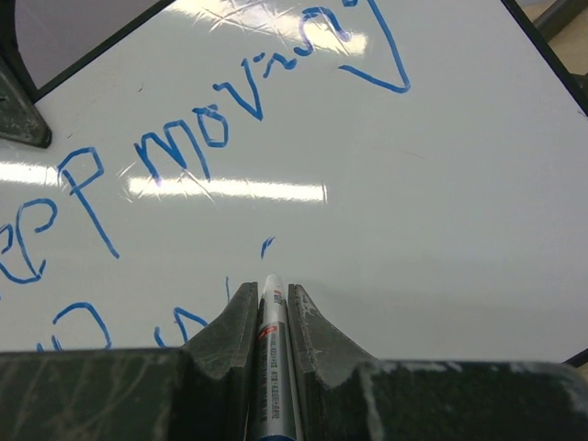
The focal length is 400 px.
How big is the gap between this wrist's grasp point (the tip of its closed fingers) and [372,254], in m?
0.086

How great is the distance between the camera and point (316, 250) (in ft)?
0.712

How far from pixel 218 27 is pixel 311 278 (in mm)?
154

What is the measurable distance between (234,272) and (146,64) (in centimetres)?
13.3

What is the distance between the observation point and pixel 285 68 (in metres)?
0.226

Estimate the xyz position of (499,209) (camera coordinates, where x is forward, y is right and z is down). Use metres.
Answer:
(0.224, 0.113, -0.006)

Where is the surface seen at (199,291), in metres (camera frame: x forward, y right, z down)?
(0.222, -0.053, 0.040)

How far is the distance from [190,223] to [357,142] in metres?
0.103

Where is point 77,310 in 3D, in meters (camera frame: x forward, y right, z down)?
(0.228, -0.127, 0.053)

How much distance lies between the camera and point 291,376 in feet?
0.304

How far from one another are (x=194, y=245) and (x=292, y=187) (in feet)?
0.211

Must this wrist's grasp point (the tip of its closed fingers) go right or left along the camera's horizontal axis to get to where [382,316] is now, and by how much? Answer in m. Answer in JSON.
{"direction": "right", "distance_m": 0.056}

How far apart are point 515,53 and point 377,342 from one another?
176 mm

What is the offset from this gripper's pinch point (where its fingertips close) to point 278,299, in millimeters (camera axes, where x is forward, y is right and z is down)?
(-21, 2, -3)

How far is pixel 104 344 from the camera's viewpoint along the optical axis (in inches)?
9.05

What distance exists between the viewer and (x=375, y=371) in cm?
3.4

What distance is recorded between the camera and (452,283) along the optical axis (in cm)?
22.3

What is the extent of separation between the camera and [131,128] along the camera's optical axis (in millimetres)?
232

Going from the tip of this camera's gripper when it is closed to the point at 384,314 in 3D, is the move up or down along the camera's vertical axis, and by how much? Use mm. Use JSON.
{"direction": "down", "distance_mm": 24}

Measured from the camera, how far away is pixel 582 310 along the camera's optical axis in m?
0.215

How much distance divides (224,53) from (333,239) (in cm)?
12.4

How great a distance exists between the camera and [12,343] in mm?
231
